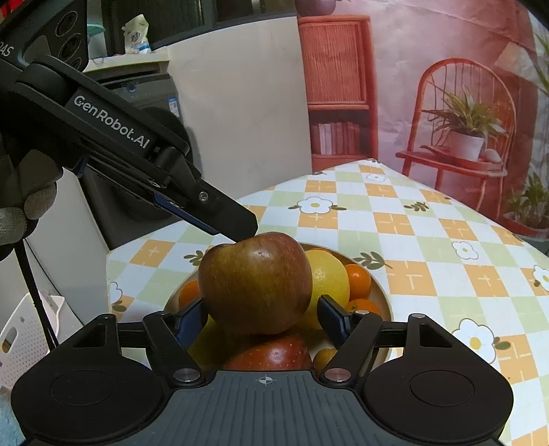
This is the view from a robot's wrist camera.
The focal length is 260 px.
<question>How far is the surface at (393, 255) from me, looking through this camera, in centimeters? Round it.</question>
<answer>28 cm from the camera.</answer>
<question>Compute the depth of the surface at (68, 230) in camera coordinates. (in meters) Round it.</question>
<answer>I'd estimate 0.69 m.</answer>
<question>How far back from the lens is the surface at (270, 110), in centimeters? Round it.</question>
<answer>101 cm or so.</answer>
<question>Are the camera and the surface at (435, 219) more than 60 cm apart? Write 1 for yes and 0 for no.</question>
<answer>0</answer>
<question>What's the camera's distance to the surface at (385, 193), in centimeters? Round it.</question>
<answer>Close to 41 cm.</answer>
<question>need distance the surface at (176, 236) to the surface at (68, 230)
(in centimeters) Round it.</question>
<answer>Around 62 cm.</answer>
